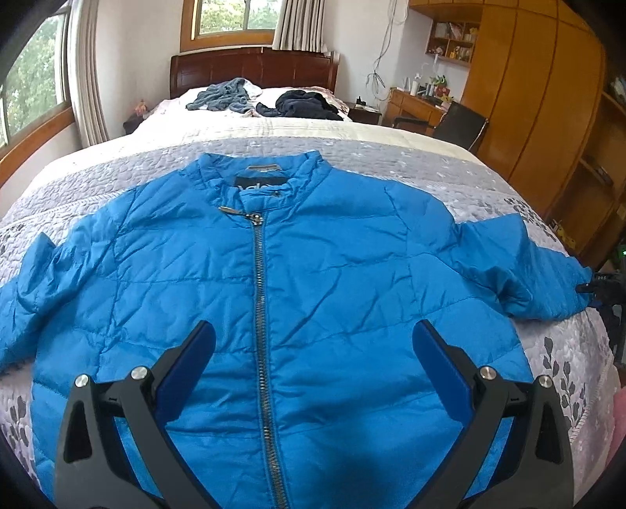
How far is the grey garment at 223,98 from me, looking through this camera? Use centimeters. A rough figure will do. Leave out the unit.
154
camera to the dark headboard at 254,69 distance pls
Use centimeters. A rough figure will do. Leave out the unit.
185
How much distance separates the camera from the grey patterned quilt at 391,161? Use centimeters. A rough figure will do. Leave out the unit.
43
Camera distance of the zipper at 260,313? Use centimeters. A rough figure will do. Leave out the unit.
18
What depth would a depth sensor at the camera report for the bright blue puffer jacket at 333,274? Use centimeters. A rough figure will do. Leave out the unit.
21
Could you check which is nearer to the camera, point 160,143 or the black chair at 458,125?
point 160,143
